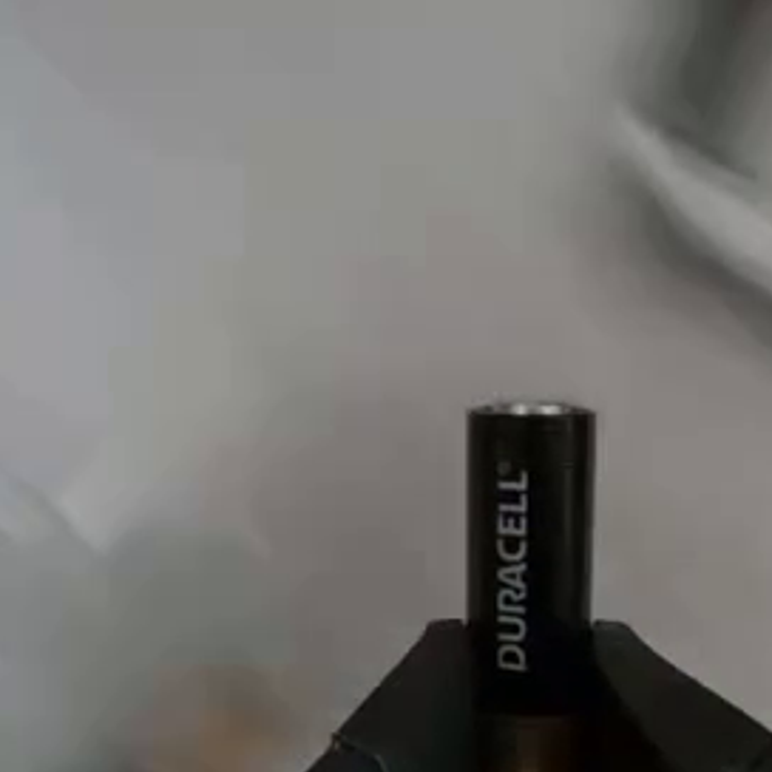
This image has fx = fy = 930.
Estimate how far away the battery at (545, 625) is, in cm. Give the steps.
Physical size ≈ 1.2 cm
Endpoints: (469, 625), (588, 625)
Size in the image = 588 − 469 = 119 px
Distance = focal length × physical size ÷ size in the image = 930 × 1.2 ÷ 119 = 9.4 cm
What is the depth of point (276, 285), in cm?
14.6
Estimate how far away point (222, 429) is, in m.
0.147
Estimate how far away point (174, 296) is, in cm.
14.6
